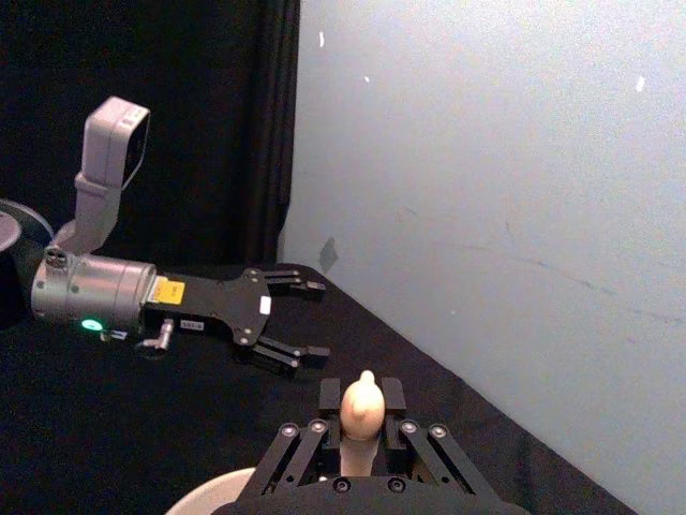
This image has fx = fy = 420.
distance from camera to the point at column 680, row 124: 34 centimetres
the point at column 118, row 342 z distance from camera: 50 centimetres
depth offset the point at column 30, row 277 relative to the knob at column 360, row 401: 16 centimetres
depth reading for the point at column 312, row 433: 13 centimetres
